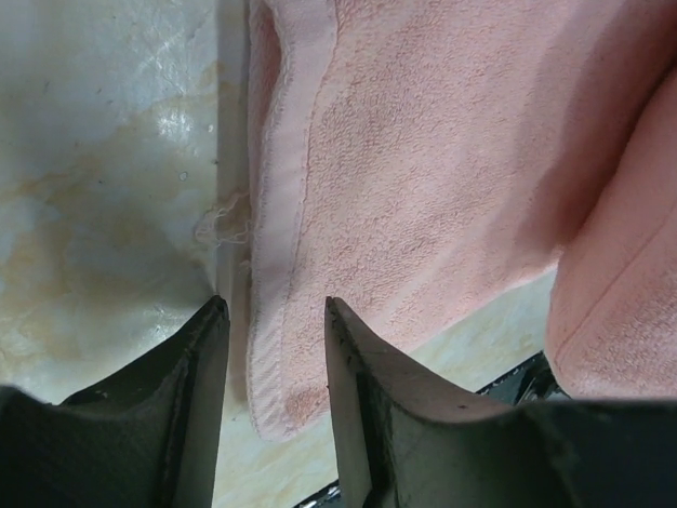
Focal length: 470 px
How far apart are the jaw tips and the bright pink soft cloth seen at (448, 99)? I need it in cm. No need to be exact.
9
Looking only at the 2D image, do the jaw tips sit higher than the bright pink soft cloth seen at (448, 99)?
no
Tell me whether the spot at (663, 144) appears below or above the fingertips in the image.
above
